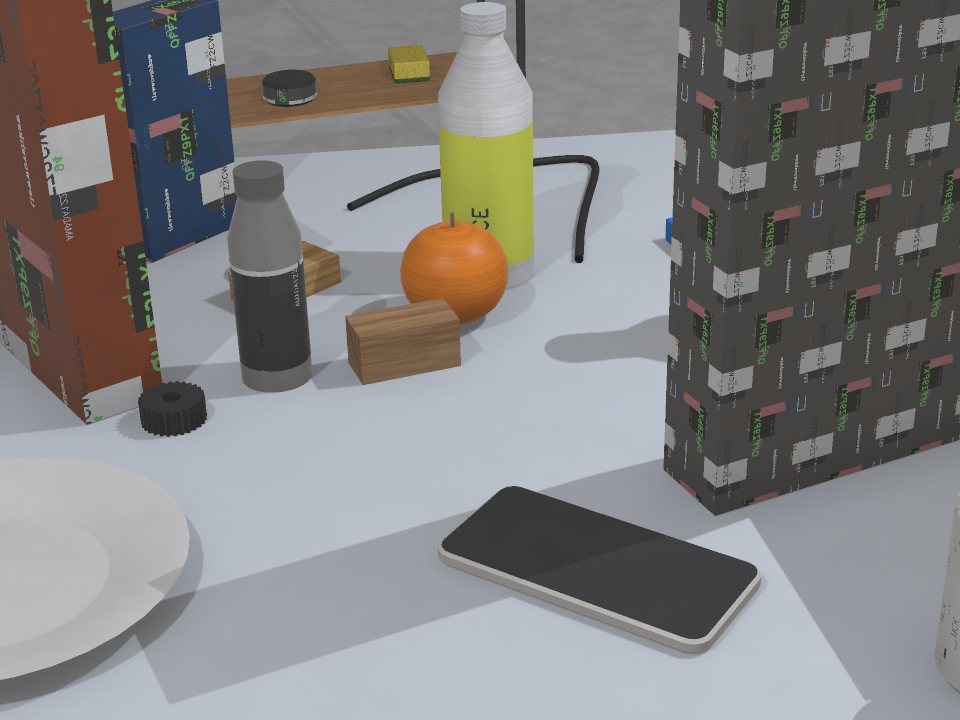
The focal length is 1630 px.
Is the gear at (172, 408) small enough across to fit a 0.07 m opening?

Yes

